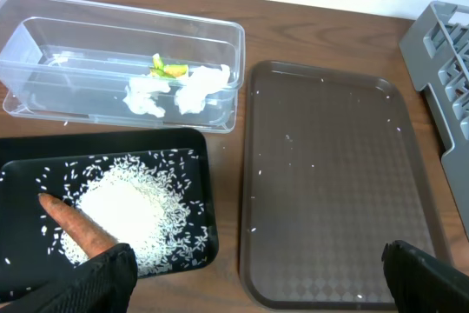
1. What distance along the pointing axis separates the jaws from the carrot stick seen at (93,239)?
17.4 cm ahead.
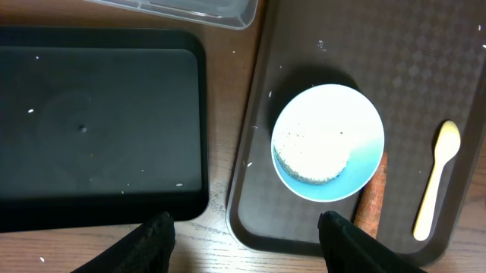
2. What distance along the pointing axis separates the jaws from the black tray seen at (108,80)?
18.8 cm ahead.
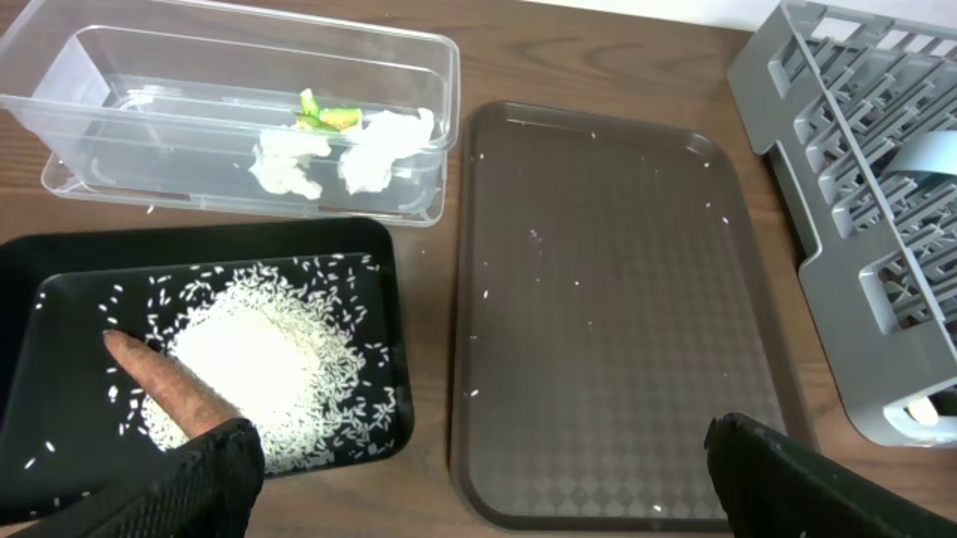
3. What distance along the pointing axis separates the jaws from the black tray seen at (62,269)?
25.1 cm ahead.
